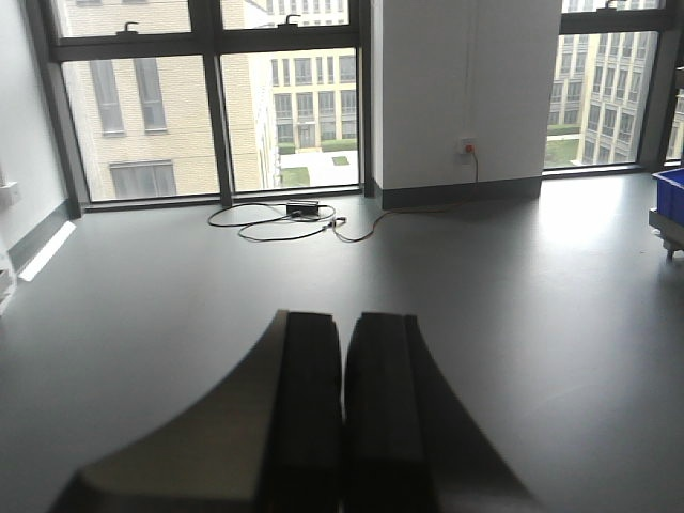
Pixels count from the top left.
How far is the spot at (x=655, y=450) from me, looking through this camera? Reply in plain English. About 1.3 metres.
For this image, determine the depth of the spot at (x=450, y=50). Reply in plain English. I'd say 2.7 metres.
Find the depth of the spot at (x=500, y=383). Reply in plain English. It's roughly 1.5 metres from the lens.
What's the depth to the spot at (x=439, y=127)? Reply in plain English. Close to 2.9 metres.
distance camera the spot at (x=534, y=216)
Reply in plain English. Somewhere near 2.9 metres.
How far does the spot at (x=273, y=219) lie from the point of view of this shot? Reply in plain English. The camera is 2.9 metres from the spot at (x=273, y=219).
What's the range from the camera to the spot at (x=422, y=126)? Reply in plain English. That's 2.9 metres.
